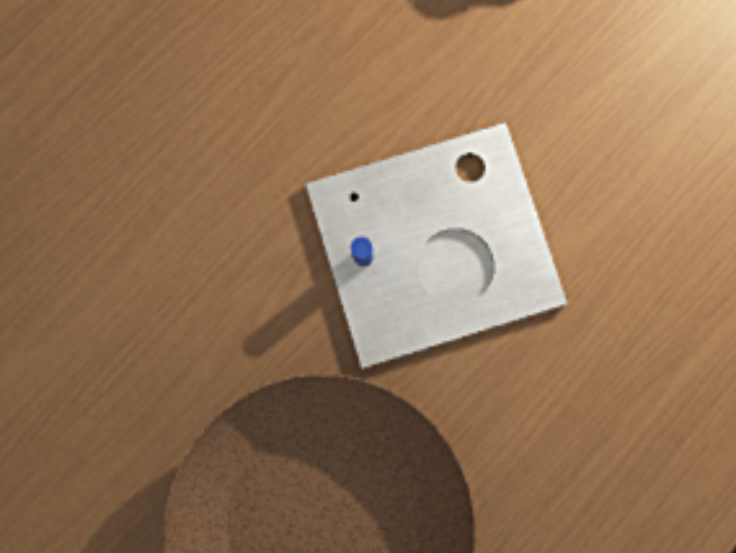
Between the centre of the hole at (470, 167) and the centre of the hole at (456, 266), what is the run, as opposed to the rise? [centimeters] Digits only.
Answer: 5.9
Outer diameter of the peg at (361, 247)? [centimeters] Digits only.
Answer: 1.2
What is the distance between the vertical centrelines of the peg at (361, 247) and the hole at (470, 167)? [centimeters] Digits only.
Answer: 8.3
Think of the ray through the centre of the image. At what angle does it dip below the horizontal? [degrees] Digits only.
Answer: 84
